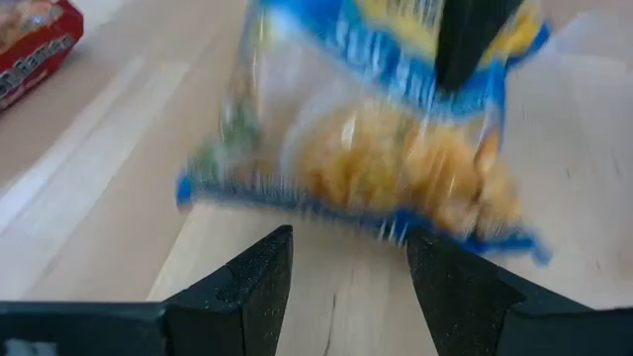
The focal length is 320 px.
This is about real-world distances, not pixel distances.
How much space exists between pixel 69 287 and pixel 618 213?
24.4 cm

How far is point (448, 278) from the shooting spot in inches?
3.07

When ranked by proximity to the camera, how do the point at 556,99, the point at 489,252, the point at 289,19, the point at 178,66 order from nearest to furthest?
1. the point at 289,19
2. the point at 489,252
3. the point at 556,99
4. the point at 178,66

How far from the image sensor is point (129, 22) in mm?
244

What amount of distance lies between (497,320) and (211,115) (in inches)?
6.75

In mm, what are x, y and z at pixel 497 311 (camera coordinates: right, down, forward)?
(34, 25, 60)

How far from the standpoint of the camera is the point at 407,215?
0.380 ft

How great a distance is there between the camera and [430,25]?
0.12 metres

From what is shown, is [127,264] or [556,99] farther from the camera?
[556,99]

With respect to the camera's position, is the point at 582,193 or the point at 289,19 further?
the point at 582,193

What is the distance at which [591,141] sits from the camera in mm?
170

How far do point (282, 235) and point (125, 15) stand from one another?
257mm

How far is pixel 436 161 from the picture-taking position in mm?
113

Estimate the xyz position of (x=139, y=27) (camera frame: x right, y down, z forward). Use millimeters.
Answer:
(-136, -117, 240)

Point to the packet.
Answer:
[376, 148]

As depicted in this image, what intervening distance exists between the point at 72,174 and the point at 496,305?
19.3 cm

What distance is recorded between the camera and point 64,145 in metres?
0.17

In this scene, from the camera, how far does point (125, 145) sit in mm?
174
